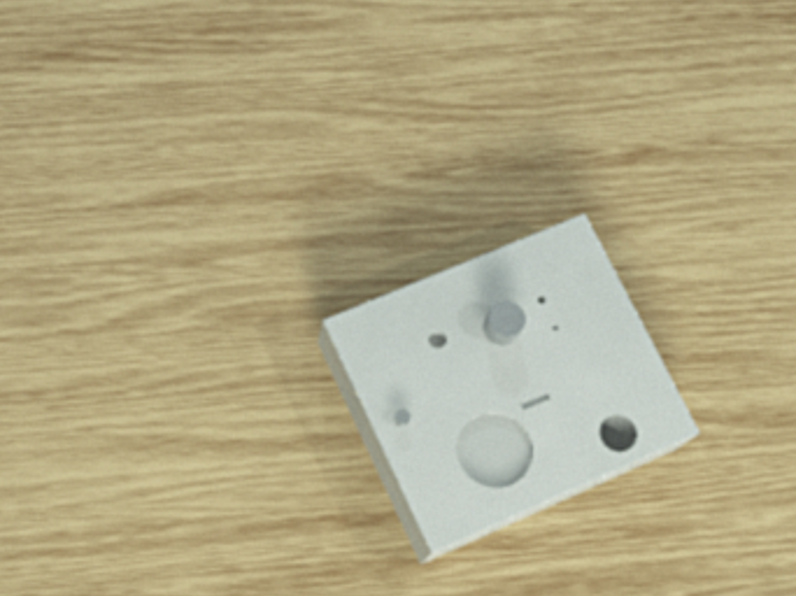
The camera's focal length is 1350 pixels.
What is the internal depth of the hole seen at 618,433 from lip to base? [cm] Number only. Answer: 3
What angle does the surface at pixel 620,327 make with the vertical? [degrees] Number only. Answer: 90
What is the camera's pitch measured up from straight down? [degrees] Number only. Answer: 20
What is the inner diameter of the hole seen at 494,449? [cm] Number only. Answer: 5
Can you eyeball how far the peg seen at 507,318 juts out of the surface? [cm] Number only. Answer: 2
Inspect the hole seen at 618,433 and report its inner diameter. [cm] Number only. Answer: 3
